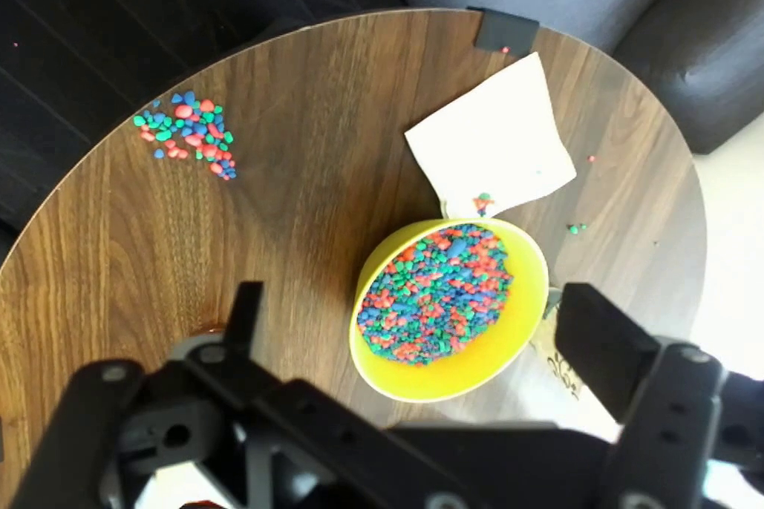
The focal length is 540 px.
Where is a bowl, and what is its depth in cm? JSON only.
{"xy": [461, 372], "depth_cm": 49.4}
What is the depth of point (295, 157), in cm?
41.5
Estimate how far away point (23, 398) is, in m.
0.45
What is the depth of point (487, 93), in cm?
43.0
